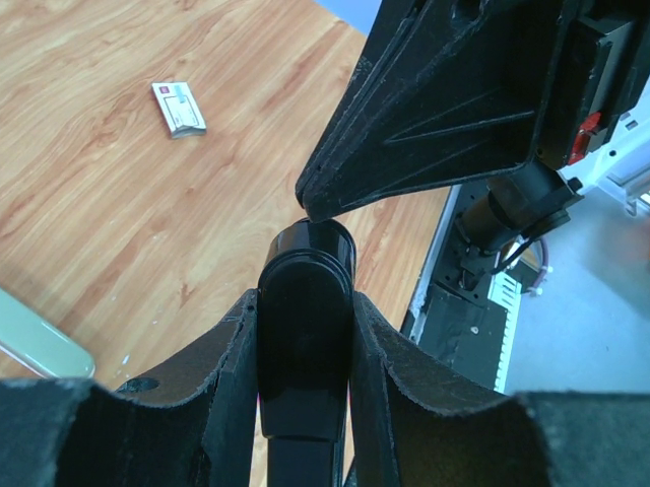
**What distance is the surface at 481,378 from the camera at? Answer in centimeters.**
46.8

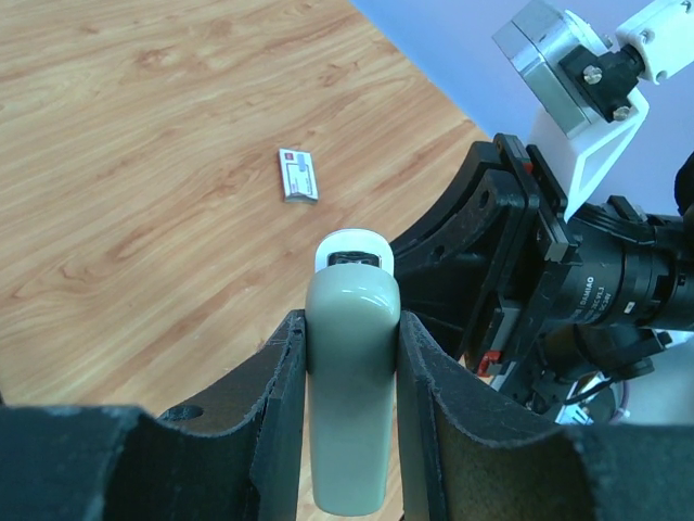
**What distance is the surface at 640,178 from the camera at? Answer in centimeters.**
68.5

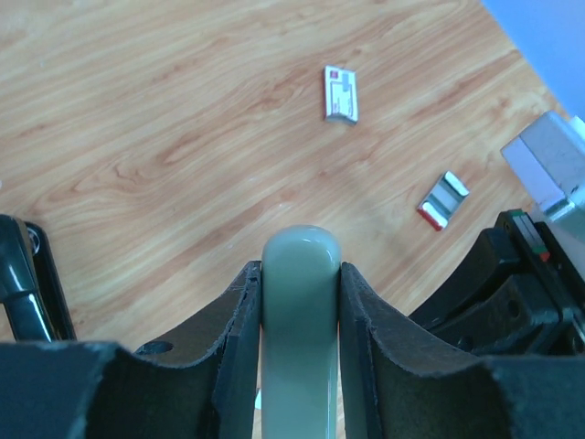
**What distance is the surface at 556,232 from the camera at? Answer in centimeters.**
16.8

